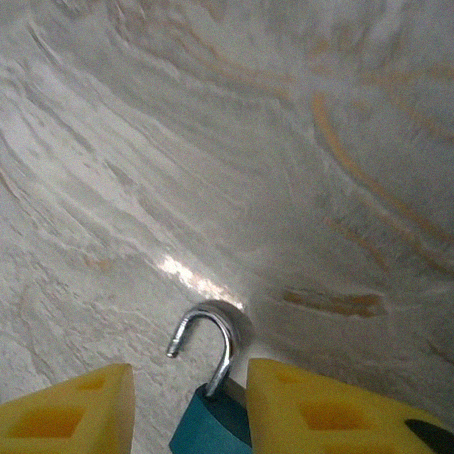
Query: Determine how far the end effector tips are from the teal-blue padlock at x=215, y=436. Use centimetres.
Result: My estimate: 2.7 cm.
